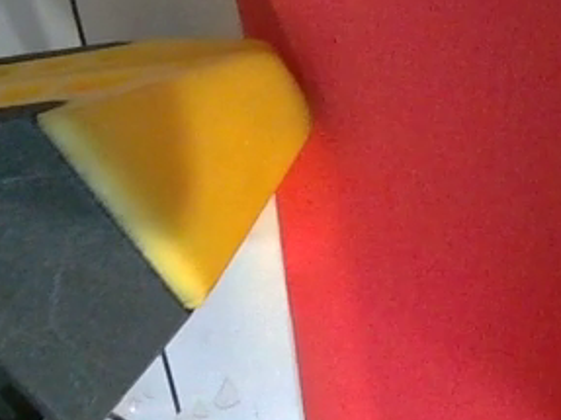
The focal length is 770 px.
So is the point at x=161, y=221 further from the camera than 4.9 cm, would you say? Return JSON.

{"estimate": true}

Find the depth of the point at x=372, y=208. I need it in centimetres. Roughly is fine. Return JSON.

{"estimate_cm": 13}

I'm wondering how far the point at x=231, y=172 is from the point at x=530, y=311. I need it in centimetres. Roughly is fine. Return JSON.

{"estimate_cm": 5}

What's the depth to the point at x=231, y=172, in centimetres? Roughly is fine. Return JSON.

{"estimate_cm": 12}

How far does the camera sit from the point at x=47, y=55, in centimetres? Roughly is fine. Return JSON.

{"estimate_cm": 16}

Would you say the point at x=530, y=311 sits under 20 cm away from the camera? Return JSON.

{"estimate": true}

